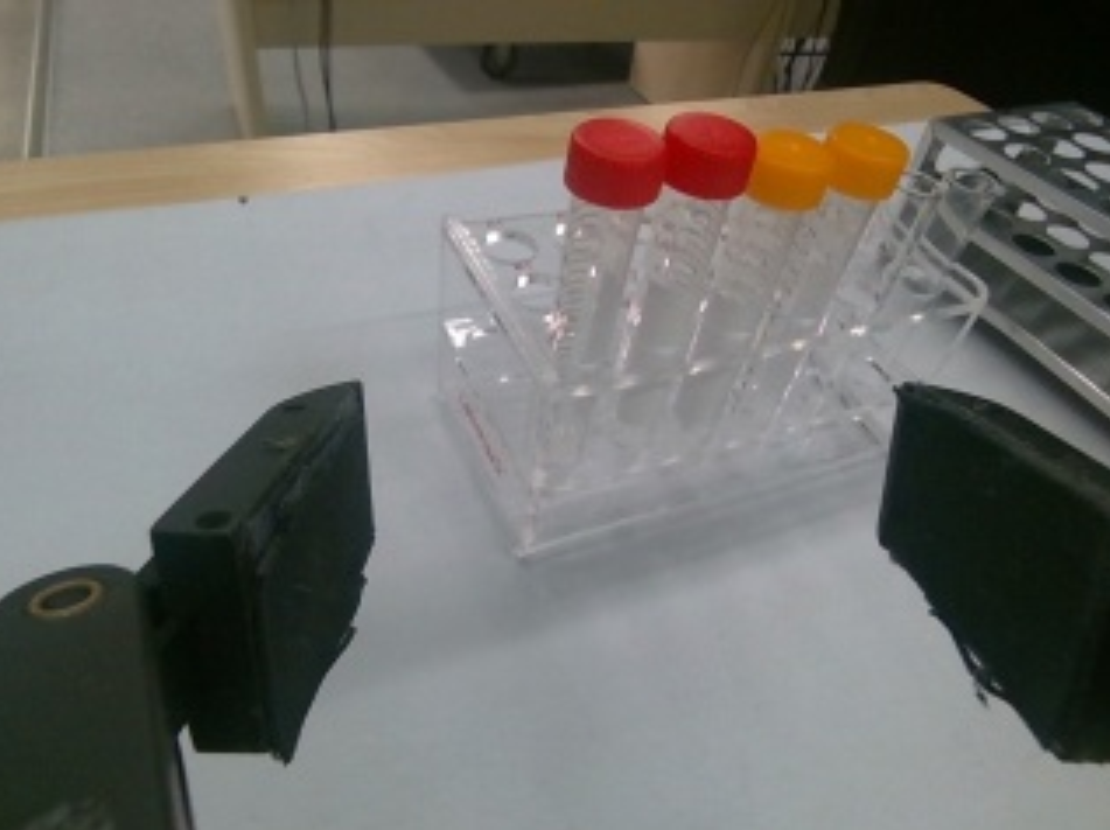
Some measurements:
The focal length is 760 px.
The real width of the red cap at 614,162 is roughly 20 mm.
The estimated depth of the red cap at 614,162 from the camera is 153 mm.
